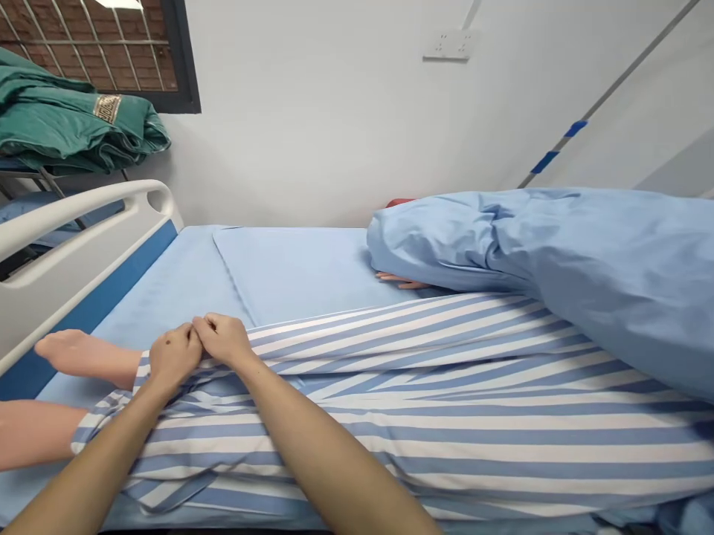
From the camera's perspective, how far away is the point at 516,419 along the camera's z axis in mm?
367

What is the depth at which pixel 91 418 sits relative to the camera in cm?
17.9

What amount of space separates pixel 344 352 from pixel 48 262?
53.1cm

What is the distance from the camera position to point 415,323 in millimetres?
466

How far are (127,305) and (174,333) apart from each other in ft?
0.946

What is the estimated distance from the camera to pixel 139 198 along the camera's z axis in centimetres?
46.1

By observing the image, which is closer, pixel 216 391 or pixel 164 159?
pixel 216 391

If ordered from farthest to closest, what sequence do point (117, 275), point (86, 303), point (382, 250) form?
point (382, 250)
point (117, 275)
point (86, 303)

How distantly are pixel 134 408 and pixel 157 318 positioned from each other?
274 mm

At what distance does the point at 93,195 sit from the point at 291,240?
56.8 cm

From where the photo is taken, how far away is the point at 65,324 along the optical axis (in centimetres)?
24.7

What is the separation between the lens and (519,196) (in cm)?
62.9

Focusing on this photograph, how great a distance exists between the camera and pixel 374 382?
16.76 inches

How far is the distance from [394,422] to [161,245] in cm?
78.1

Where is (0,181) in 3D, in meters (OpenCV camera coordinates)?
(-1.906, -0.648, 0.665)

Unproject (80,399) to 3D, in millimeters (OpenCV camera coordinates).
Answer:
(-407, 271, 229)

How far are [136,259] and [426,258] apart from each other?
71.3cm

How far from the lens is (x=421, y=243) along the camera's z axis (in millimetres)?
586

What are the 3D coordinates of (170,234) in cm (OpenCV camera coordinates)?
(-63.2, -15.8, 64.1)

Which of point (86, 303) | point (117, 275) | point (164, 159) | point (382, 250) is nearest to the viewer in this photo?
point (86, 303)

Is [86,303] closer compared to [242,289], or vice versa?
[86,303]

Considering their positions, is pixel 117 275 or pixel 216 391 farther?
pixel 117 275

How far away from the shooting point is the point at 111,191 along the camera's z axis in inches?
15.23
